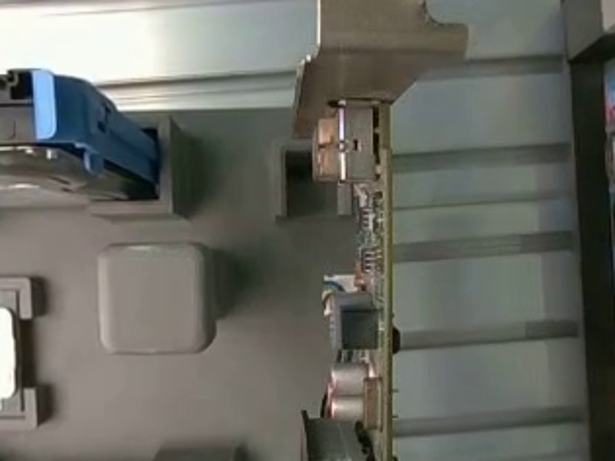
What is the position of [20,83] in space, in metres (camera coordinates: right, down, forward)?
(-0.069, -0.035, 0.191)

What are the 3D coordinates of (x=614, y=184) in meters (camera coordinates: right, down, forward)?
(0.129, -0.019, 0.323)

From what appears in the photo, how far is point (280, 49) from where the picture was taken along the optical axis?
1.149 feet

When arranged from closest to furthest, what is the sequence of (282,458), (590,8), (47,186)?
(47,186) → (590,8) → (282,458)

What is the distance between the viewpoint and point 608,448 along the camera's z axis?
1.071 feet

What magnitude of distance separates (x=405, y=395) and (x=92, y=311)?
14.5 centimetres

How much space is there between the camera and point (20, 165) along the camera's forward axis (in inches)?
7.93

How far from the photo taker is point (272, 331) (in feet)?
1.114

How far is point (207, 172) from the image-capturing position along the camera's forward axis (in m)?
0.342

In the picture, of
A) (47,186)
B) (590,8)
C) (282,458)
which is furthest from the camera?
(282,458)

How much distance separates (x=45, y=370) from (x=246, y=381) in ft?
0.291

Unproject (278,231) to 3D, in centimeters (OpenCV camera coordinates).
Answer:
(-1.3, 0.1, 34.1)

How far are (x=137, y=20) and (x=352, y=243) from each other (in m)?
0.137

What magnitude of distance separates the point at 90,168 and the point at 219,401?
0.511ft

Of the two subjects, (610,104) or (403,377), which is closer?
(610,104)

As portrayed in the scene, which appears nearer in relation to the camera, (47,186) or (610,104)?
(47,186)

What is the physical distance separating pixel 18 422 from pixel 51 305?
52 millimetres

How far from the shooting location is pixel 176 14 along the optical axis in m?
0.351

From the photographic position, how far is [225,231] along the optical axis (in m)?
0.341

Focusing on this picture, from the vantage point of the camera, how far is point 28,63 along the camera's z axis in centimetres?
35.1

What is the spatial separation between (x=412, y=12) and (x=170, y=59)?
23.7cm

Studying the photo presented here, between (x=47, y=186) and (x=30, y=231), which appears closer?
(x=47, y=186)

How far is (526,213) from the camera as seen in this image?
347 millimetres
